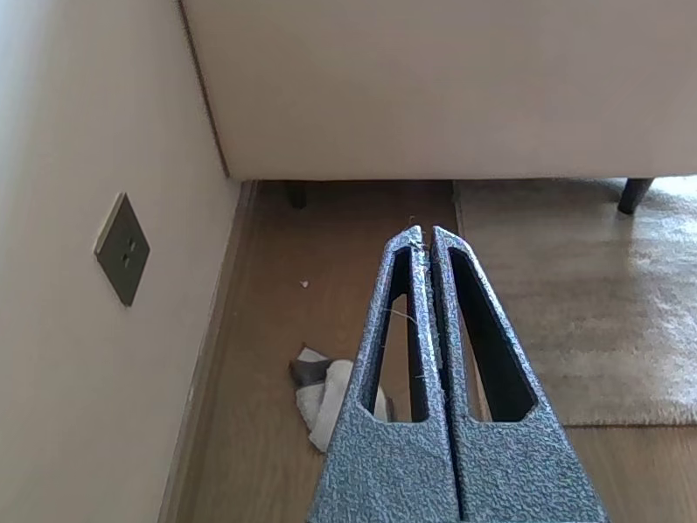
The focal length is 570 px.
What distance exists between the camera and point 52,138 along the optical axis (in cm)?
46.6

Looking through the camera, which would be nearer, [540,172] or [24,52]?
[24,52]

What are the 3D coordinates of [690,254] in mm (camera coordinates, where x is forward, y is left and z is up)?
(1010, -625, 13)

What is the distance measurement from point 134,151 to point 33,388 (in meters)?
0.280

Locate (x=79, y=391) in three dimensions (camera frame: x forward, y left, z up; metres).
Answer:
(0.499, 0.232, -0.113)

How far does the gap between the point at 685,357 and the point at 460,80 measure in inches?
21.76

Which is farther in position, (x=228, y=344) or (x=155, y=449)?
(x=228, y=344)

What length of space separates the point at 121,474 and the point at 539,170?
74.7 centimetres

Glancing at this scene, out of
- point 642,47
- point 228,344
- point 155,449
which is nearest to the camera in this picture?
point 155,449

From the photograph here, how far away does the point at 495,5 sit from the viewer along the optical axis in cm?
74.8

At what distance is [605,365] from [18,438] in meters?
0.780

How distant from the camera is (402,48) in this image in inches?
31.40

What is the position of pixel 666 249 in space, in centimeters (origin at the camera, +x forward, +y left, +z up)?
(101.9, -58.5, 2.1)

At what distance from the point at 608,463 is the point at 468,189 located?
0.584 metres

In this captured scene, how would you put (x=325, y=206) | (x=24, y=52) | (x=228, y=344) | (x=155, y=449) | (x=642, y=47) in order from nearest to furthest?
(x=24, y=52) < (x=155, y=449) < (x=642, y=47) < (x=228, y=344) < (x=325, y=206)

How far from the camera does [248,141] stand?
92.2cm

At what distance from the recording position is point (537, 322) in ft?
3.036

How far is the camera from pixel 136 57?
0.630 metres

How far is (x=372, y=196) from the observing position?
1.160 metres

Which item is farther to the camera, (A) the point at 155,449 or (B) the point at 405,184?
(B) the point at 405,184

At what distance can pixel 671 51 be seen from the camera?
78.3cm

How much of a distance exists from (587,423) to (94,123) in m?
0.732

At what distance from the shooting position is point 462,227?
3.492ft
